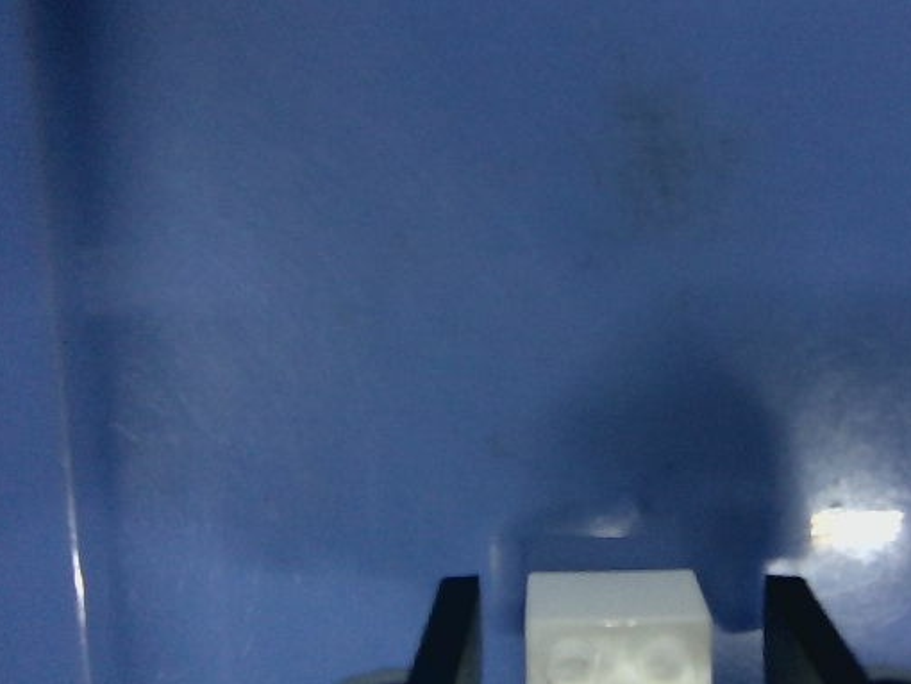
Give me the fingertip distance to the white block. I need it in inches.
0.6
